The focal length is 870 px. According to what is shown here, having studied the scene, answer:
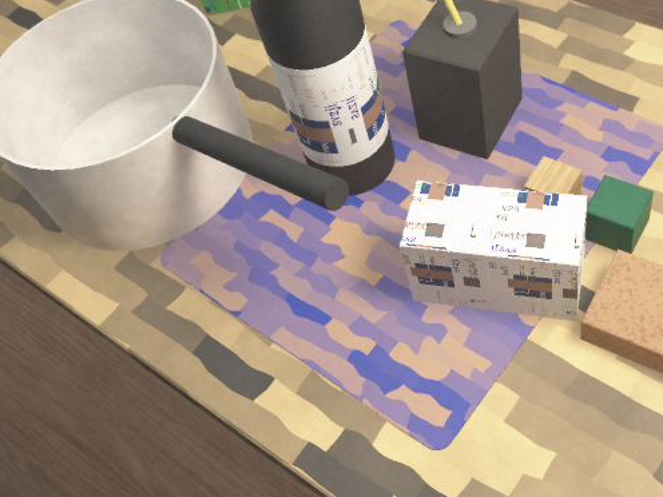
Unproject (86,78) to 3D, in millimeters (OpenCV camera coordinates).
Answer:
(-229, -160, 821)

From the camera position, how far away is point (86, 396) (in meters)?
1.439

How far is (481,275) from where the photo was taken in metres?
0.606

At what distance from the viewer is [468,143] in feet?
2.352

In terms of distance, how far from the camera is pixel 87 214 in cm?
70.6

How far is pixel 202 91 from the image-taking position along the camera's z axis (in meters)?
0.673

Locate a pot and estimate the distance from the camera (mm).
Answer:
(118, 100), 852 mm

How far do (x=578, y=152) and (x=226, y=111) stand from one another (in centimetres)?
29.4

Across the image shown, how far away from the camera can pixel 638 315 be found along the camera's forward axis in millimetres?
589

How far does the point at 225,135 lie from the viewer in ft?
2.062

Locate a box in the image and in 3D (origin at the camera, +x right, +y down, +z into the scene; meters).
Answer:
[495, 249], at (0.111, 0.000, 0.583)

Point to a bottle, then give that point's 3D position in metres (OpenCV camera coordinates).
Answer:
[313,28], at (-0.012, -0.149, 0.581)

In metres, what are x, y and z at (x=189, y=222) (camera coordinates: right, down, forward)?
(-0.119, -0.022, 0.739)

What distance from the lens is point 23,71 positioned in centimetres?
76.8
